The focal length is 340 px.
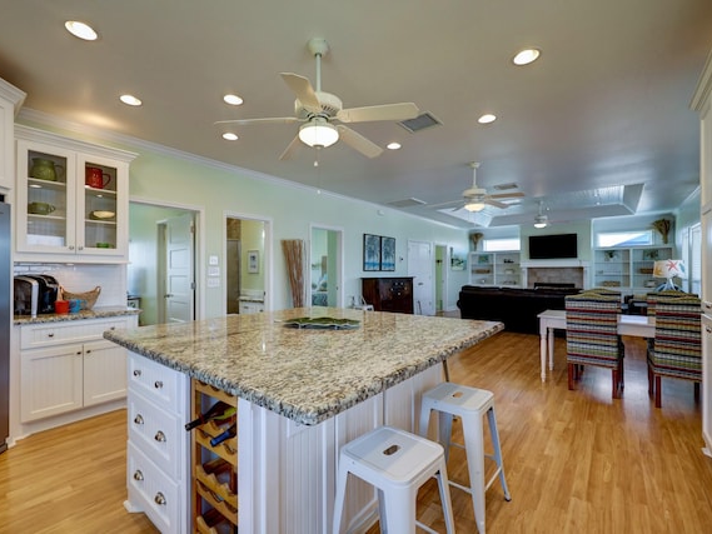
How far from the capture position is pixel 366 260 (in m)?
6.59

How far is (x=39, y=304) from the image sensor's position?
105 inches

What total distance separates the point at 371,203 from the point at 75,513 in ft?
19.1

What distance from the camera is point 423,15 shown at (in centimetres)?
180

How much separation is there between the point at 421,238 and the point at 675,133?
5.32 meters

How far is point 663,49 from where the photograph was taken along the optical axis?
2139 millimetres

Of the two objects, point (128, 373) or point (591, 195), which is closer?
point (128, 373)

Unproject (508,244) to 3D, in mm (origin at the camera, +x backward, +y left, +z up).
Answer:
(-10911, -4741, 704)

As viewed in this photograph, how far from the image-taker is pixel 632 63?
7.46 ft

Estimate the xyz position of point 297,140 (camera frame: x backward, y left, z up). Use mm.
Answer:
(-2233, 391, 827)

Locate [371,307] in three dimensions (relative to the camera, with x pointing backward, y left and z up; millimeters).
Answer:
(-6244, -256, -728)

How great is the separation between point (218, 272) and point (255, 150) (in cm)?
152

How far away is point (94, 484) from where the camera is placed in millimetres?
1952

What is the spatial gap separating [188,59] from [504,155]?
341 cm

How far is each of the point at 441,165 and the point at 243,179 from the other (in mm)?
2573

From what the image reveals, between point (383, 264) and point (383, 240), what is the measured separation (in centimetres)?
49

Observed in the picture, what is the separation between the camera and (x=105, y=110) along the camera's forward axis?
2.76 m

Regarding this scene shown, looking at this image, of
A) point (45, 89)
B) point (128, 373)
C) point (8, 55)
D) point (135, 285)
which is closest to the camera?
point (128, 373)

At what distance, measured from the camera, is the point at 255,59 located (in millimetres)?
2123

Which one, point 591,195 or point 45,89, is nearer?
point 45,89

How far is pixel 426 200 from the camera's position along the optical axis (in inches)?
258

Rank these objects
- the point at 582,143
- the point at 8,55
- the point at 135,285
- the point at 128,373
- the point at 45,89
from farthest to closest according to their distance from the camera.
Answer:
the point at 135,285, the point at 582,143, the point at 45,89, the point at 8,55, the point at 128,373

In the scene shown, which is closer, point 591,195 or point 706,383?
point 706,383
